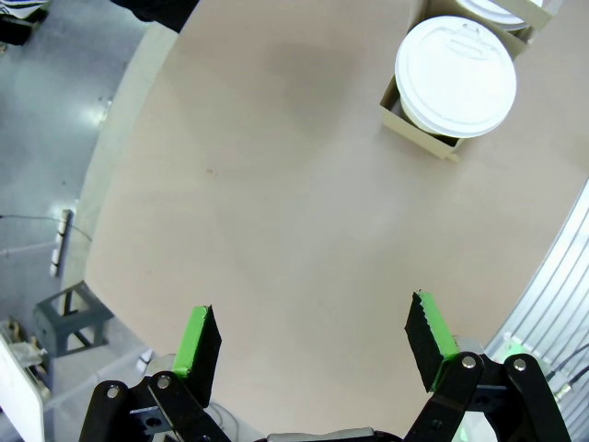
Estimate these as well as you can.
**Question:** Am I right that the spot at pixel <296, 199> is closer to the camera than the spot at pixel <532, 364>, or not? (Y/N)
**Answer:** N

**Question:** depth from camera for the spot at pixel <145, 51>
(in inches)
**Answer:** 58.4 in

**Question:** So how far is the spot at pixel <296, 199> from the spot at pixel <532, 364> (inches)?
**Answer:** 13.8 in

